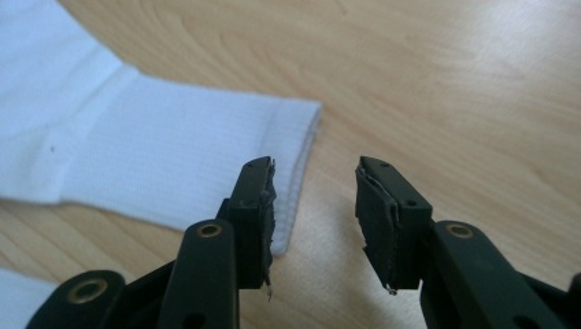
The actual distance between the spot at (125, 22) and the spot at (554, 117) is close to 23.8cm.
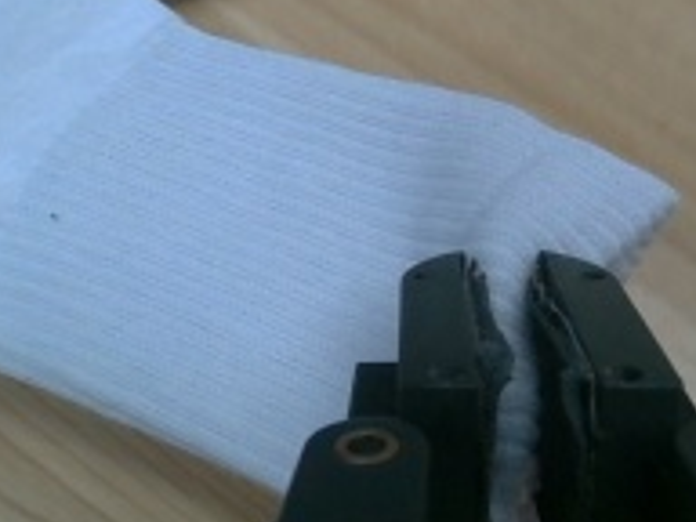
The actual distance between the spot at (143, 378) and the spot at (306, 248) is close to 3.1cm.
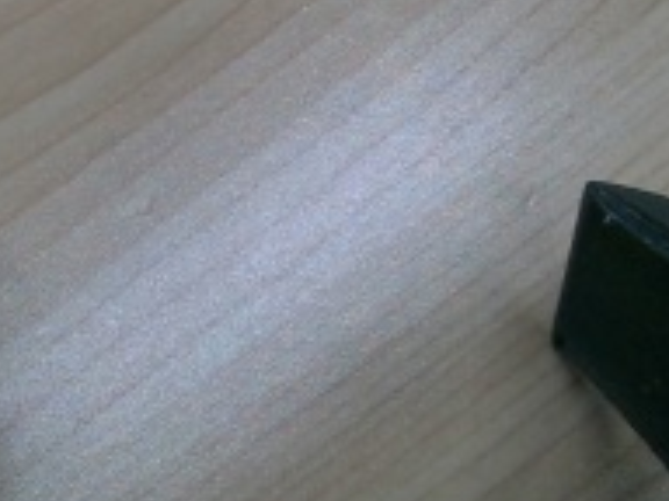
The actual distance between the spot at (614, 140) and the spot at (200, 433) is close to 7.8cm.
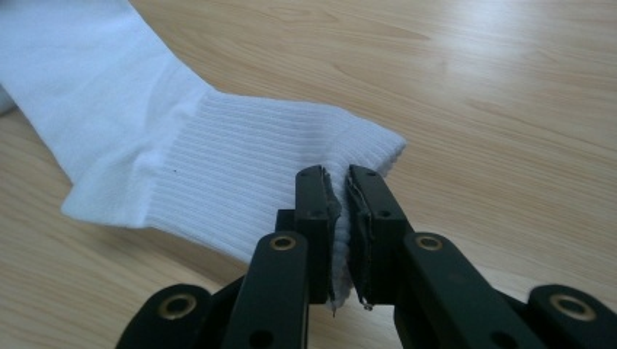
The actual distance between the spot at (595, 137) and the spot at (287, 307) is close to 22.2cm.
